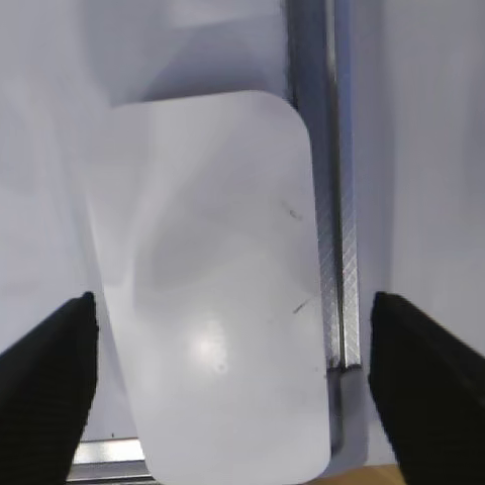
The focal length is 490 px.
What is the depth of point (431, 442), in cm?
8.9
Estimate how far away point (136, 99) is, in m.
0.152
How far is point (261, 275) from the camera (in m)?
0.138
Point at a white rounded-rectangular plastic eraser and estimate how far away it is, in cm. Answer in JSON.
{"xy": [218, 293], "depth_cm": 13.9}
